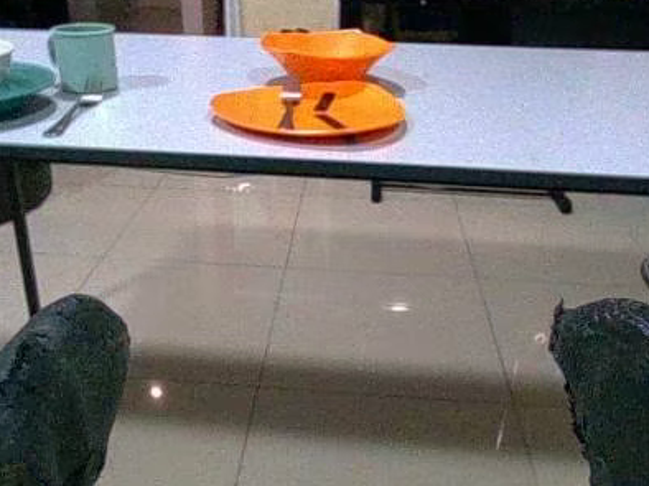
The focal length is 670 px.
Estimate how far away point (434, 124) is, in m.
0.744
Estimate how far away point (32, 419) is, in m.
0.070
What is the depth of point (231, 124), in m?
0.717
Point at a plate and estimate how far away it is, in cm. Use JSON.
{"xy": [359, 106], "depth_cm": 77.3}
